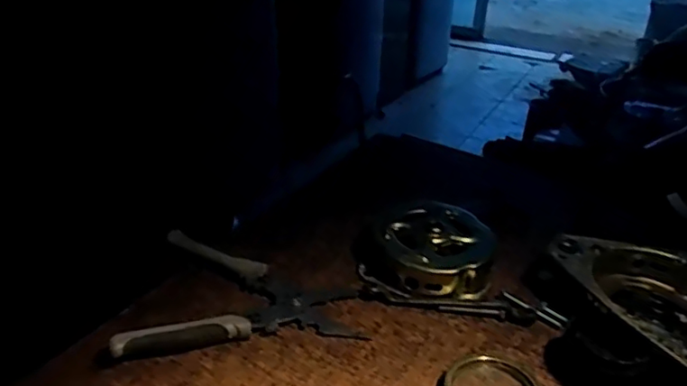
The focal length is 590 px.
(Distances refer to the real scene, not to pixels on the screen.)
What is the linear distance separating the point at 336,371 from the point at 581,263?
8.79 inches

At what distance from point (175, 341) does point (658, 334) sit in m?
0.34

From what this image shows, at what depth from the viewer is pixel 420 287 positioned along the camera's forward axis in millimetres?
493

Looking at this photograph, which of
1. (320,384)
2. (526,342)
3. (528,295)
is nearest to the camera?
(320,384)

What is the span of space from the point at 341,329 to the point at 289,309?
44mm

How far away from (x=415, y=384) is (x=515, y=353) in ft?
0.29

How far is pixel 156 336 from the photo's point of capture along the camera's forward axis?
0.42 metres

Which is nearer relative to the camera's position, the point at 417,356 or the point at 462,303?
the point at 417,356

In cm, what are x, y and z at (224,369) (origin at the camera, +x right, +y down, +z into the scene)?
(-8.5, 12.6, 42.1)

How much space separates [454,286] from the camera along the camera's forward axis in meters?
0.50

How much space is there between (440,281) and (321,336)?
0.361 ft

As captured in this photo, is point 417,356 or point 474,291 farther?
point 474,291

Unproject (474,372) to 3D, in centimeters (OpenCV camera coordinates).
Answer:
(9.5, 13.0, 42.6)

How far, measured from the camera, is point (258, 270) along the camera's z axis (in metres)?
0.50

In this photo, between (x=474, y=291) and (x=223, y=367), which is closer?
(x=223, y=367)

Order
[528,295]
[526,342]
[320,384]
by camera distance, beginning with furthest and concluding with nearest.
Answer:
[528,295], [526,342], [320,384]

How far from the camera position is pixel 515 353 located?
45.2 centimetres

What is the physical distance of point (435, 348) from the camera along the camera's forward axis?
45.2cm

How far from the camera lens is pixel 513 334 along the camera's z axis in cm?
47.0

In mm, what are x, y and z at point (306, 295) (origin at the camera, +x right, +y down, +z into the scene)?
(-31, 84, 483)

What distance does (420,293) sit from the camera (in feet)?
1.62

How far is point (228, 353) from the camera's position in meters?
0.43
